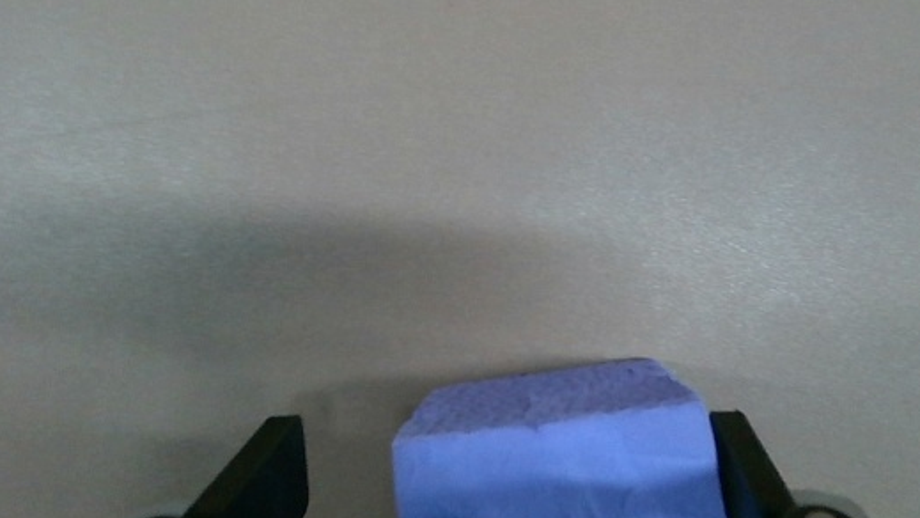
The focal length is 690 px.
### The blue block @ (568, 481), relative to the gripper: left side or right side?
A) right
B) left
A

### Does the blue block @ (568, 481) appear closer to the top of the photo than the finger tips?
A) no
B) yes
A

